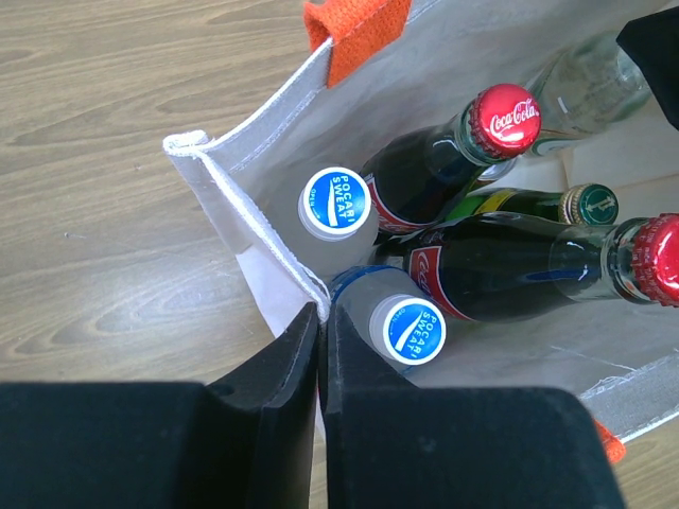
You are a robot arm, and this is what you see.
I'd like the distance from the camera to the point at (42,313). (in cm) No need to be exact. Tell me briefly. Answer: Depth: 34 cm.
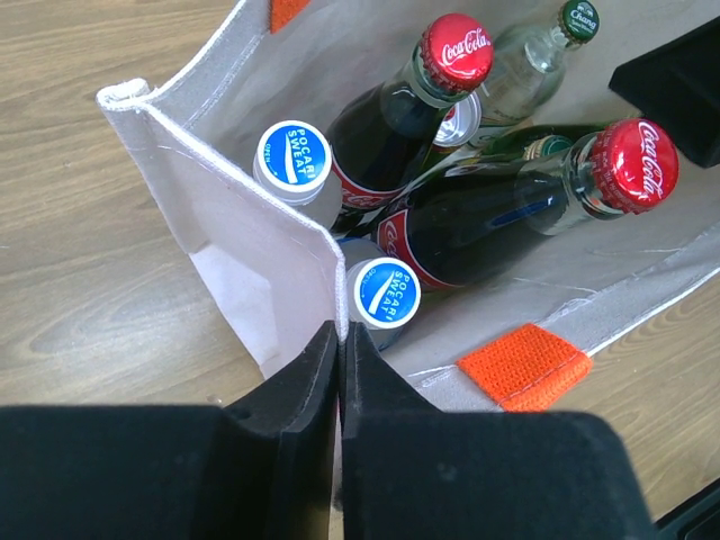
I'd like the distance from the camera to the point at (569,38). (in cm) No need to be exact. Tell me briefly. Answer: Depth: 27 cm.
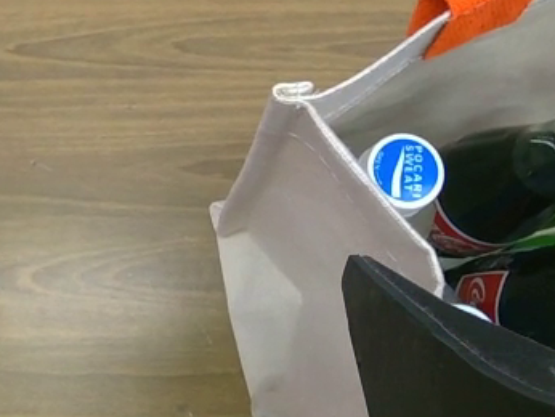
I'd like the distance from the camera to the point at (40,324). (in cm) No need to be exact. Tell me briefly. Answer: Depth: 41 cm.
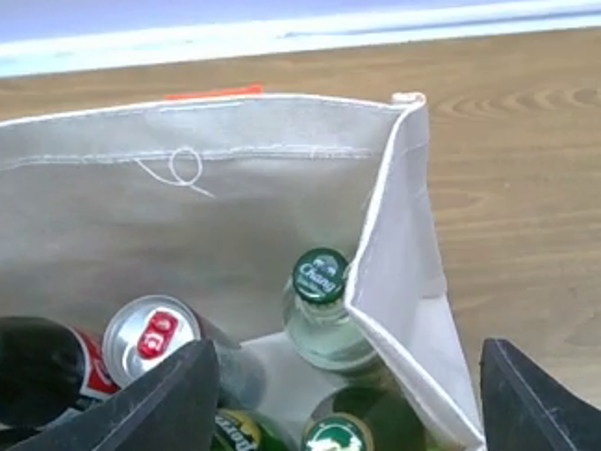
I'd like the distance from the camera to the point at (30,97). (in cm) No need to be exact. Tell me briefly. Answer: Depth: 62 cm.
